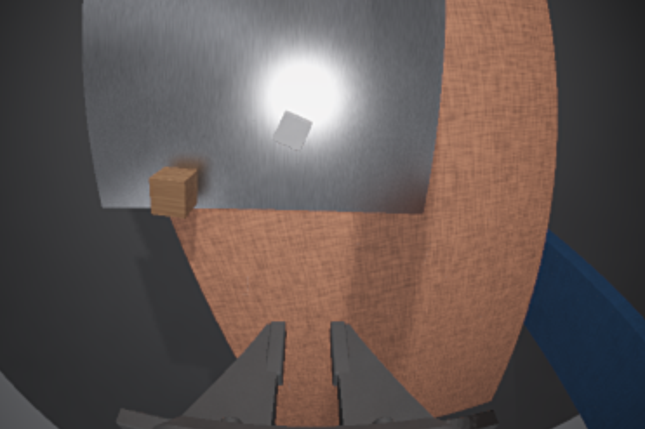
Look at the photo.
| jaw alignment to the cube @ <292, 131> | 0.6 inches to the left; 1.0 inches up. |
| the block @ <174, 191> left/right of gripper | Left. |
| TCP lateral offset to point <221, 320> | 5.4 inches to the left. |
| end effector advance needed to reach the cube @ <292, 131> | 9.2 inches. |
| fingertip plane to the block @ <174, 191> | 8.6 inches. |
| point <414, 219> offset left or right of the gripper | 5.5 inches to the right. |
| point <221, 320> ahead of fingertips along the tool axis | 10.0 inches. |
